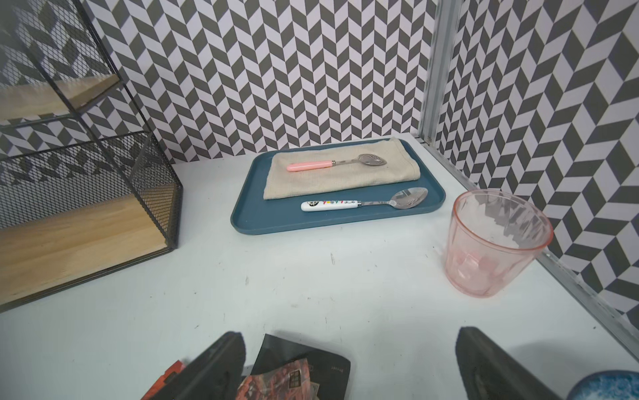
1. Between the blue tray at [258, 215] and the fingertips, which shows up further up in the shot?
In the shot, the blue tray at [258, 215] appears further up.
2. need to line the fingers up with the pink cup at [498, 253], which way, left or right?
Right, as far as I can tell.
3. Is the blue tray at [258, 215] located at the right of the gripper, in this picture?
no
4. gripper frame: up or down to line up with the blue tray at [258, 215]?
The gripper should go down.
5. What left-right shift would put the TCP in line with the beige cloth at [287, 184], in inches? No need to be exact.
Estimate: 3 in left.
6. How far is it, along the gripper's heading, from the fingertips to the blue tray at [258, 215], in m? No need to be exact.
Close to 0.22 m.
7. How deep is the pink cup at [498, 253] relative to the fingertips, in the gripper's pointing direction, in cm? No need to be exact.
Estimated 8 cm.
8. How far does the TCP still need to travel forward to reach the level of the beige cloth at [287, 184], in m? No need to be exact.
Approximately 0.28 m.
